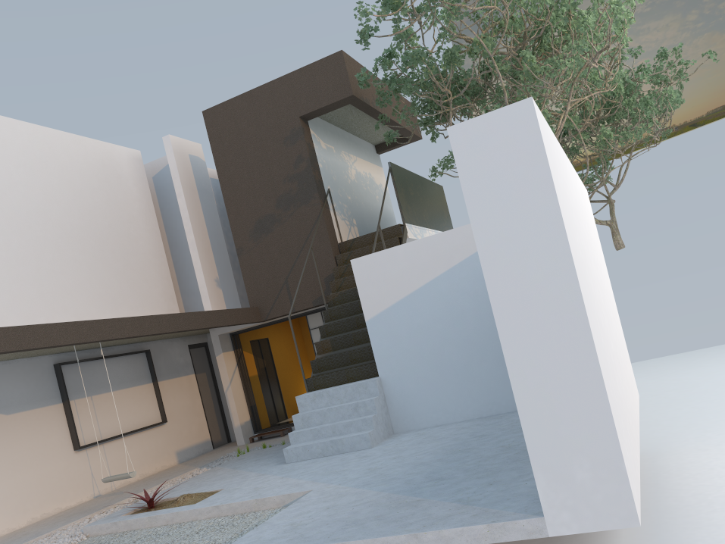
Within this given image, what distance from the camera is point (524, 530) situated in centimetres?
364

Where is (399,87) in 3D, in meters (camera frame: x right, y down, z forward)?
(0.57, -2.80, 10.49)

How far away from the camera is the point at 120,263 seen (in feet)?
37.9

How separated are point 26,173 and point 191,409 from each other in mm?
4767

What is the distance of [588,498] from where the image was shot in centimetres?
352

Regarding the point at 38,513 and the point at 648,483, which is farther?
the point at 38,513

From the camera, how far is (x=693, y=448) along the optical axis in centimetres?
695

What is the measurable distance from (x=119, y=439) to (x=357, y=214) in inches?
222

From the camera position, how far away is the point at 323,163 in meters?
11.6

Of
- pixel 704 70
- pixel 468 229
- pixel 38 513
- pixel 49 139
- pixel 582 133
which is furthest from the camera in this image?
pixel 704 70

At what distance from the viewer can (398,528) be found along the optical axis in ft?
13.4

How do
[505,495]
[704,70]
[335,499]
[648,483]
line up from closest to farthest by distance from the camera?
[505,495], [335,499], [648,483], [704,70]

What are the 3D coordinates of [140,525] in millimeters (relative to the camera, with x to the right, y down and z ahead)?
(-2287, 2604, 6713)

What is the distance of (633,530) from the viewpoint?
5.06m

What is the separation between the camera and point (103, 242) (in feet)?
37.2

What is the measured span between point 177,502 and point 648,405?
694cm

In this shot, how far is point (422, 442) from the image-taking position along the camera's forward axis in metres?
7.08

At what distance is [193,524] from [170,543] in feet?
1.84

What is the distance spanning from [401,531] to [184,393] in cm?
880

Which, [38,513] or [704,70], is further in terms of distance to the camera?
[704,70]

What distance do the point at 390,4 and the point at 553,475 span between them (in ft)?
18.1

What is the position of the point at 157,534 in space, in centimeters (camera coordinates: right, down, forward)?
(-196, 251, 623)

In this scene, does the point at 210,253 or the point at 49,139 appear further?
the point at 210,253
